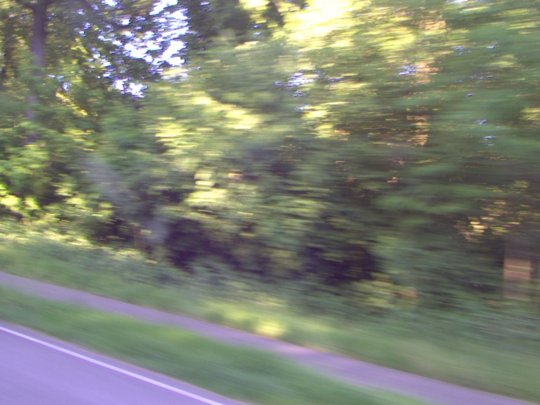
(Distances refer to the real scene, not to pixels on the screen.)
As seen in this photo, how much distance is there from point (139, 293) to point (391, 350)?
5510mm

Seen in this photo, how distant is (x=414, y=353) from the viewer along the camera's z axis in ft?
25.8

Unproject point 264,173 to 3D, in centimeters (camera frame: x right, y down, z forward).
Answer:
(-13, -58, 983)

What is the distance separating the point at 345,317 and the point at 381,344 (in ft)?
6.83

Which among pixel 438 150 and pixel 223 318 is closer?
pixel 223 318

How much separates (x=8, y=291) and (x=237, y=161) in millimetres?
5275

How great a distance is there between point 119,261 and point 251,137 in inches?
180

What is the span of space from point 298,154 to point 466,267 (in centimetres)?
421

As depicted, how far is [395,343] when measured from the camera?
26.8 ft

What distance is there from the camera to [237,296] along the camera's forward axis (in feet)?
35.5

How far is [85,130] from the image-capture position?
1623 cm

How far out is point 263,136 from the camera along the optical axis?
10.3 metres

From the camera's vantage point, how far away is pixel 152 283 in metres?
11.7

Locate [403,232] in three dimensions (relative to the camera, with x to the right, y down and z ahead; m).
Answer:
(3.16, 0.72, 11.62)

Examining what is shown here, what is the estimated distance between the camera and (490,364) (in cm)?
771

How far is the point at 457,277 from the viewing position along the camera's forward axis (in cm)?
1087

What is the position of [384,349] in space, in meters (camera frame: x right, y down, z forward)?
(1.95, 2.43, 8.13)

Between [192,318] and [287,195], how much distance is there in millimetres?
3930

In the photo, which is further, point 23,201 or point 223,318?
point 23,201

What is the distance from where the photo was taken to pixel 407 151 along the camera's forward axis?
1109 centimetres

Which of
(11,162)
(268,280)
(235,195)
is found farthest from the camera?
(11,162)

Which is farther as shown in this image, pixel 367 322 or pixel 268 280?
pixel 268 280

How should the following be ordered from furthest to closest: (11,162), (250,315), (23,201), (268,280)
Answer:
1. (23,201)
2. (11,162)
3. (268,280)
4. (250,315)
